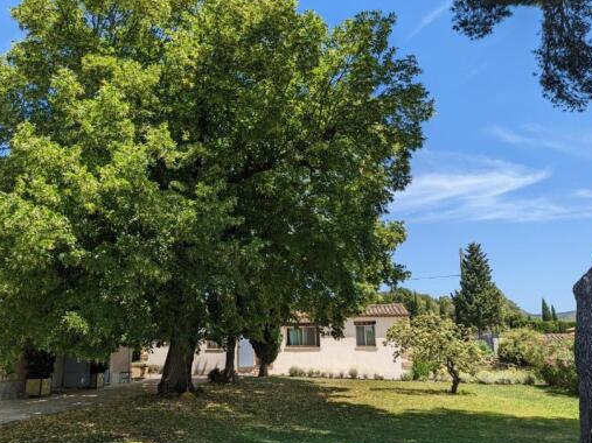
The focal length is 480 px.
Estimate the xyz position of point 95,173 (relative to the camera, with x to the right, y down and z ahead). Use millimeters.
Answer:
(-3782, -912, 8904)

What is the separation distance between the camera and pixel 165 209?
348 inches

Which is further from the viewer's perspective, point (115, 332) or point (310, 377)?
point (310, 377)

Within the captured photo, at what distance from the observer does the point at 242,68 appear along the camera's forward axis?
11819 millimetres

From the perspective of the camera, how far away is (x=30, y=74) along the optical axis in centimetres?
1147

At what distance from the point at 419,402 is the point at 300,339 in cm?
1525

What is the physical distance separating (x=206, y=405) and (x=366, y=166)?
925 centimetres

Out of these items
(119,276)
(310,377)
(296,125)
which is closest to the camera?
(119,276)

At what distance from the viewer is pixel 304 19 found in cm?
1196

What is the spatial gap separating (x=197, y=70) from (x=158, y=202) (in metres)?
4.25

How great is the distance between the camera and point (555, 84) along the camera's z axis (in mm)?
10079

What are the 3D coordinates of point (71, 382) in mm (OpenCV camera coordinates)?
(-9814, 7082, 20608)

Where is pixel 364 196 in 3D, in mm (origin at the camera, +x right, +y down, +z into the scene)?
(1973, -721, 14003)

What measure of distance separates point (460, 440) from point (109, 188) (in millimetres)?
9324

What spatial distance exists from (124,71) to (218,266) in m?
4.55

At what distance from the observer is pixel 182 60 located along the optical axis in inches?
433

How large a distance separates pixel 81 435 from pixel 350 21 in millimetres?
12210

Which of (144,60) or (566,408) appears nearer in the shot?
(144,60)

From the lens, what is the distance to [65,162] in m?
8.53

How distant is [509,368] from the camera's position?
28.5m

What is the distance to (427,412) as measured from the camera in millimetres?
15472

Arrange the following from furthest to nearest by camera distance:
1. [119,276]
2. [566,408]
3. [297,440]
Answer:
[566,408]
[297,440]
[119,276]
